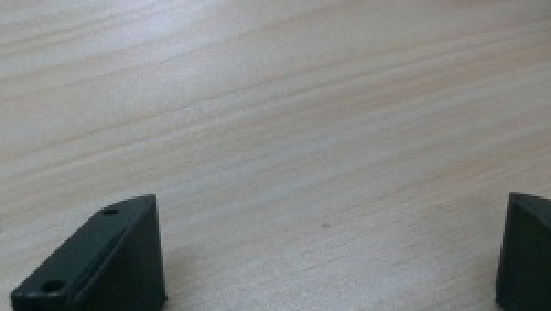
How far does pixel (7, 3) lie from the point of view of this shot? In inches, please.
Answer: 6.2 in
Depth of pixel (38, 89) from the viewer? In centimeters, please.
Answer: 13.6 cm
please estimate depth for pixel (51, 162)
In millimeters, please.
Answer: 122 mm
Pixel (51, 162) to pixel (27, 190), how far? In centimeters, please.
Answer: 0.9 cm
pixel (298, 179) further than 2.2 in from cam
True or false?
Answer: True
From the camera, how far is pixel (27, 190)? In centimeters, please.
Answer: 11.8 cm
